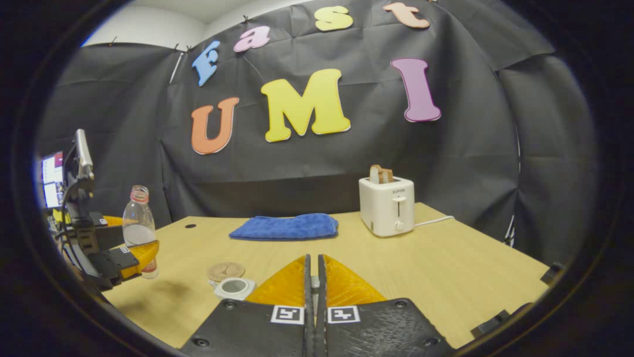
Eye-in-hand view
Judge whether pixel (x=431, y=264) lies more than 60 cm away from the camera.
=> no
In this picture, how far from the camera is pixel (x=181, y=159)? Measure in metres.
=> Pixel (x=181, y=159) sits about 0.841 m away.
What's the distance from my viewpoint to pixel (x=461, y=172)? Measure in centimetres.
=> Roughly 55.9 cm.
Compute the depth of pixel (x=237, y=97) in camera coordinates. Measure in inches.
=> Pixel (x=237, y=97) sits about 31.2 in away.
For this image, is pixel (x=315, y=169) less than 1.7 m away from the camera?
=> yes
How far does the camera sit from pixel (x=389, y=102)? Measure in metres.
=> Maybe 0.610 m.
